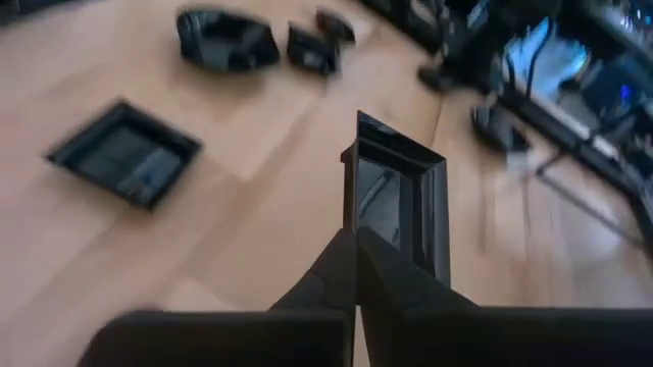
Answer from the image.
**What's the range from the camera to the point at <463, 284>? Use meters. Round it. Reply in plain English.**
From the viewpoint of this photo, the point at <463, 284> is 0.28 m away.

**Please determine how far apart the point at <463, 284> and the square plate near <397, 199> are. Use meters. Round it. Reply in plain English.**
The distance from the point at <463, 284> to the square plate near <397, 199> is 0.18 m.

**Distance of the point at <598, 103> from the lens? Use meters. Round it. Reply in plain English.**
Seen from the camera, the point at <598, 103> lies at a depth of 3.63 m.

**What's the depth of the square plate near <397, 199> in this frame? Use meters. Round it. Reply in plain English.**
The square plate near <397, 199> appears at a camera distance of 0.14 m.

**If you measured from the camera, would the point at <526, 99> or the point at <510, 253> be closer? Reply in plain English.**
Depth-wise, of the point at <526, 99> and the point at <510, 253>, the nearer is the point at <510, 253>.

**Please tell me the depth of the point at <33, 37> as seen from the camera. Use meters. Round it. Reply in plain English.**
The point at <33, 37> has a depth from the camera of 0.23 m.

